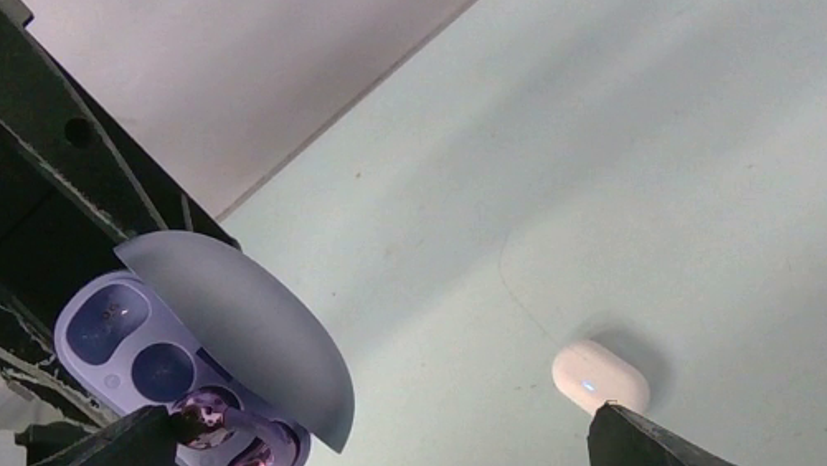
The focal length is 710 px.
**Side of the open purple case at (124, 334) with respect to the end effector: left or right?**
left

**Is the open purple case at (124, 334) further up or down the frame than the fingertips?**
up

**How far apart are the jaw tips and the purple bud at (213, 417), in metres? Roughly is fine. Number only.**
0.04

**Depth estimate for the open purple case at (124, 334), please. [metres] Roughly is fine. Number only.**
0.15

